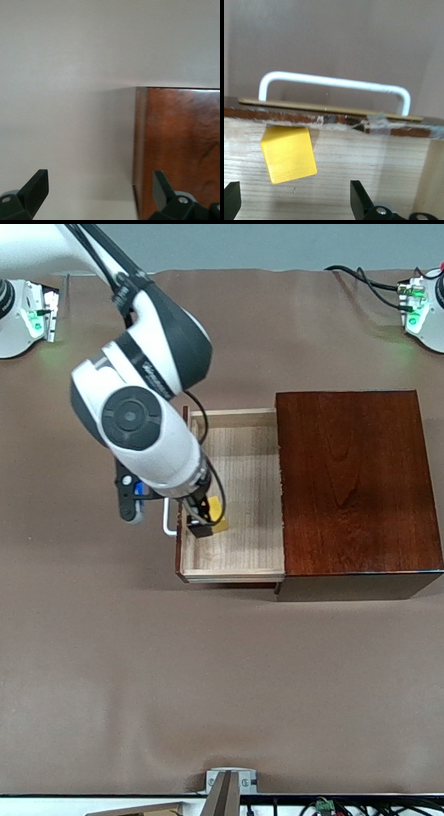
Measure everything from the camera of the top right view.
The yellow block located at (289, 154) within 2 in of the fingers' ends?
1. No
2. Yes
2. Yes
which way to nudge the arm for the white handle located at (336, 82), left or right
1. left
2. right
2. right
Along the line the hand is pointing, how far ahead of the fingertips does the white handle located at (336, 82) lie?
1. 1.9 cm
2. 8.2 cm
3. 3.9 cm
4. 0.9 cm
3. 3.9 cm
